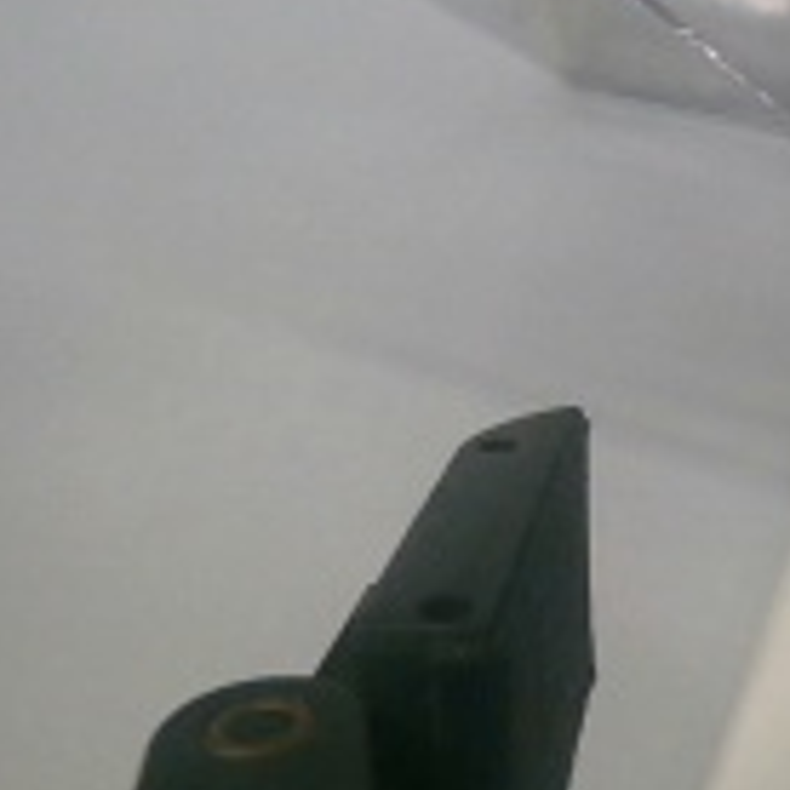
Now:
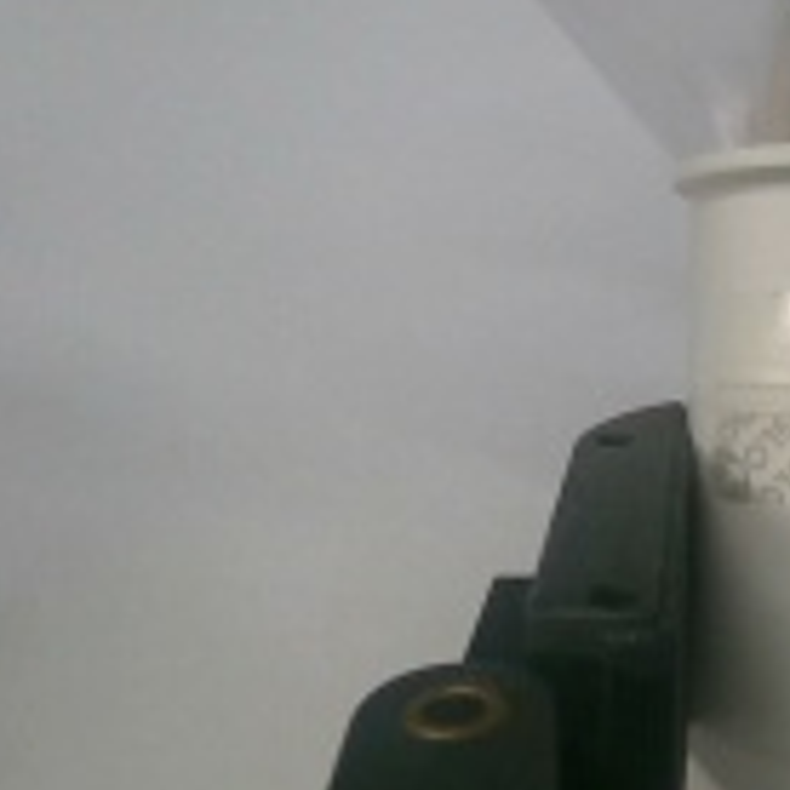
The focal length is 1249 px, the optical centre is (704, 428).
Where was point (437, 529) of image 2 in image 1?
[249, 416]
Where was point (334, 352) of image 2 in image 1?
[132, 220]
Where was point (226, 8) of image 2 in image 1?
out of view
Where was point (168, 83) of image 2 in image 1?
out of view
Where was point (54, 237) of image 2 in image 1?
out of view
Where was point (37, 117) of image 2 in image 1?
out of view
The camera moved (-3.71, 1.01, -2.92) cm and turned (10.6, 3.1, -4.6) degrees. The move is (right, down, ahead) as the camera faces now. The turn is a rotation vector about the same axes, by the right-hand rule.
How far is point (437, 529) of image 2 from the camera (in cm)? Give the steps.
Same point in image 1: (249, 416)
Lens distortion: small
Corrected for the turn = (249, 416) rotated by (-10.6, -3.1, 4.6) degrees = (157, 611)
Disparity in x = 157 - 437 = -280 px
Pixels from centre = 157 - 704 = -547 px
Depth = (focal length × move right - pixels from centre × move ahead) / disparity = (1249 × (-3.71) - (-547) × (-2.92)) / (-280) = (-4633.79 - 1597.24) / (-280) = -6231.03 / (-280) = 22.3 cm
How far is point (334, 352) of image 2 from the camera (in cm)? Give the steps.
Same point in image 1: (132, 220)
Lens distortion: small
Corrected for the turn = (132, 220) rotated by (-10.6, -3.1, 4.6) degrees = (68, 402)
Disparity in x = 68 - 334 = -266 px
Pixels from centre = 68 - 704 = -636 px
Depth = (focal length × move right - pixels from centre × move ahead) / disparity = (1249 × (-3.71) - (-636) × (-2.92)) / (-266) = (-4633.79 - 1857.12) / (-266) = -6490.91 / (-266) = 24.4 cm
